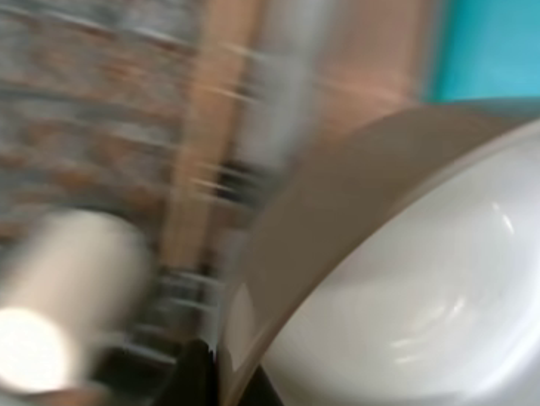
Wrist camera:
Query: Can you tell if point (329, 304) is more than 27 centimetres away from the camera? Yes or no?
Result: no
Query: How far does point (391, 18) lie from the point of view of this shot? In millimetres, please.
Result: 279 millimetres
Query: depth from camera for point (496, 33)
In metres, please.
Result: 0.271 metres
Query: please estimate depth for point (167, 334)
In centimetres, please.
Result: 31.6 centimetres
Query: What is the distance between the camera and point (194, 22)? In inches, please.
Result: 11.2 inches
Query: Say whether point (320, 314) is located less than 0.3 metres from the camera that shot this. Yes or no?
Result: yes
